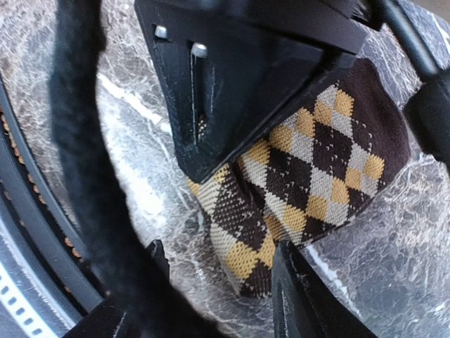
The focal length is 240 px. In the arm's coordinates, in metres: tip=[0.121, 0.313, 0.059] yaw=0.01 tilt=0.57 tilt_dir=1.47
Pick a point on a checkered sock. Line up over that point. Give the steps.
Checkered sock: pixel (316, 162)
Spot straight below the gripper: (218, 238)
Error right in the image ≈ 0.049 m
Error up in the image ≈ 0.032 m
Image right, in the arm's axes = (cos(yaw), sin(yaw)) = (cos(0.01), sin(0.01)) = (1.000, 0.010)
Image up, in the arm's axes = (-sin(yaw), cos(yaw)) = (-0.010, 1.000)
Move = error right * image right + error up * image up = 0.049 * (1.000, 0.010) + 0.032 * (-0.010, 1.000) = (0.049, 0.032) m
Goal = tip + move = (0.121, 0.313) + (0.049, 0.032) = (0.170, 0.345) m
Distance to move = sqrt(0.049^2 + 0.032^2) = 0.059 m
Lined up before the move (within 0.02 m)? 0.059 >= 0.02, so no
